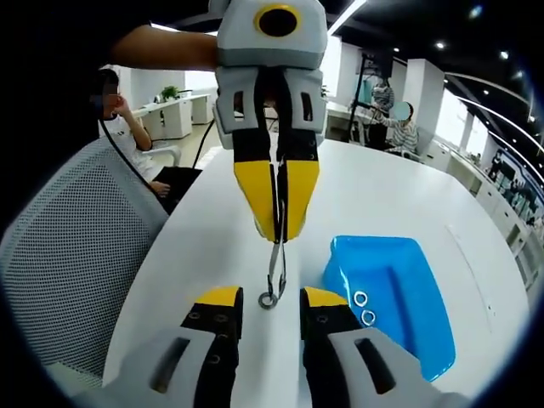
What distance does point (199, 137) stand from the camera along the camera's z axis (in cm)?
285.6

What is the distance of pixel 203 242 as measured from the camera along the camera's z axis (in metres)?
0.22

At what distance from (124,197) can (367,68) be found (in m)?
2.07

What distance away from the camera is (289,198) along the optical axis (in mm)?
102

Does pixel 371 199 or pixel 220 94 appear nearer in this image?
pixel 220 94

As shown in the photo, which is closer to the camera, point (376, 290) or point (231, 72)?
point (231, 72)

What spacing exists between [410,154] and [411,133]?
0.25 metres

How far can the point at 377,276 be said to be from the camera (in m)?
0.19

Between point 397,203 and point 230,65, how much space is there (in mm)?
393

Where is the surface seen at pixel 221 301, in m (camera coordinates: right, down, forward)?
(-0.029, 0.052, 0.088)

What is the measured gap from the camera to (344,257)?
0.18 m

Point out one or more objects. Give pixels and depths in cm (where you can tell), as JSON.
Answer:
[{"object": "tweezers", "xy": [276, 248]}, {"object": "blue container", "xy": [399, 297], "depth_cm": 15.8}]

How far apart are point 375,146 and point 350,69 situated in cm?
253.4

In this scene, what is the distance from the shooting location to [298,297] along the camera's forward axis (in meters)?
0.17

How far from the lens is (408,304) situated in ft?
0.48

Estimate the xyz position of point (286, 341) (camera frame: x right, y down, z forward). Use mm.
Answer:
(12, 122, 132)

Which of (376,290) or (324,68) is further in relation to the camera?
(324,68)

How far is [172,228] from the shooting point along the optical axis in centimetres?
22.9
